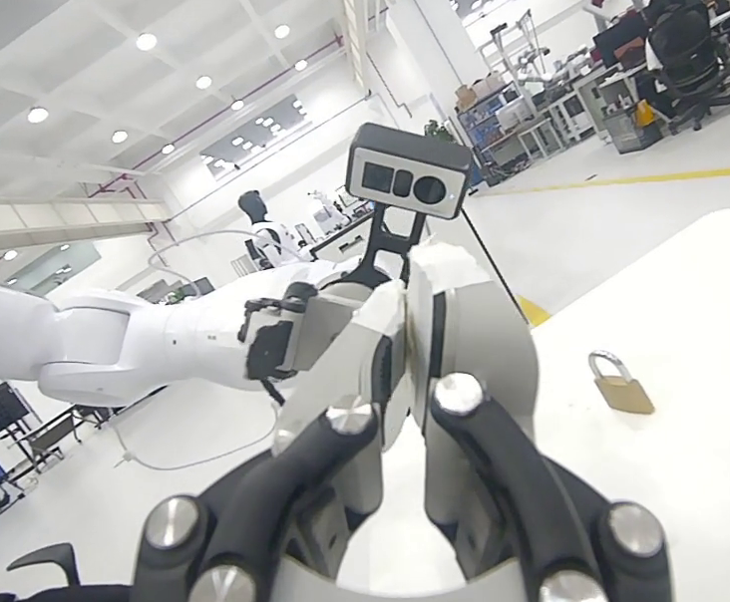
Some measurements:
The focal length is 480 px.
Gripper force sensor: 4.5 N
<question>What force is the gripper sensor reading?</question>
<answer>4.5 N</answer>
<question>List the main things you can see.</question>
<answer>Grippers, white robot arm, camera module, padlock, white surface, office chair, desks, shelves, ceiling lights</answer>
<question>Is point (515, 139) or the small brass padlock @ (624, 383) the nearer one?</question>
<answer>small brass padlock @ (624, 383)</answer>
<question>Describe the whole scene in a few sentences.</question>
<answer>The view looks past a black and grey gripper, with a white robot arm carrying another gripper and a camera module just ahead. A brass padlock rests on a white surface to the right. Behind them is a bright, open workspace with desks, shelves, an office chair and ceiling lights.</answer>
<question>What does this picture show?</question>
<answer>It shows a robot gripper's view of another white robot arm and a padlock on a white surface, inside a large, bright workspace.</answer>
